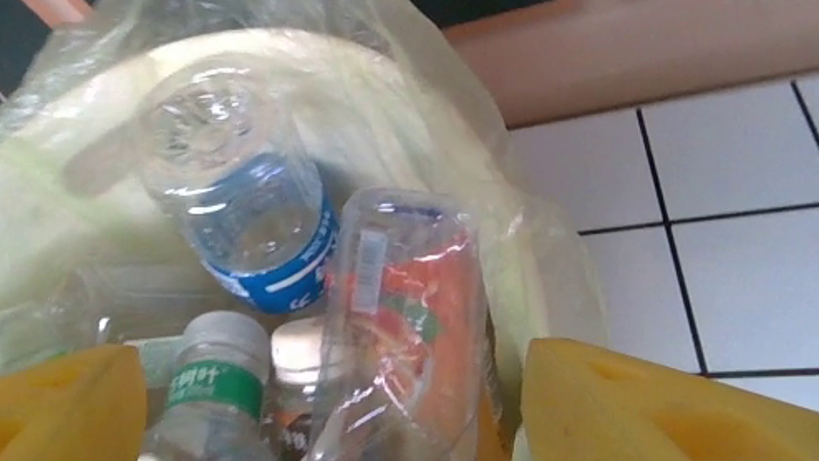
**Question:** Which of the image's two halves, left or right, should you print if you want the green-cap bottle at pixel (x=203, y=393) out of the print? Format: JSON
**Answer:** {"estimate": "right"}

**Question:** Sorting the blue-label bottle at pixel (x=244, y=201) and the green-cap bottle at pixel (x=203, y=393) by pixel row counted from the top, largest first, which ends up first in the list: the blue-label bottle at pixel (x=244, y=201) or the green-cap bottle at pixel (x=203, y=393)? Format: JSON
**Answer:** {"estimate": "the green-cap bottle"}

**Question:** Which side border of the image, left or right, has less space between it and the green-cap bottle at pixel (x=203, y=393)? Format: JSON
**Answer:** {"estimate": "left"}

